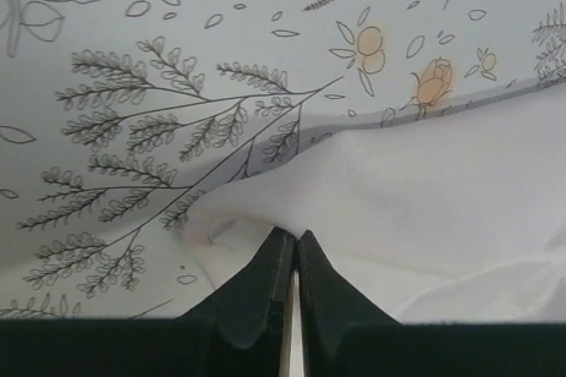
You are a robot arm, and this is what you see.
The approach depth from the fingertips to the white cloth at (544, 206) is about 7.6 cm.
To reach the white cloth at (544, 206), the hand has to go right.
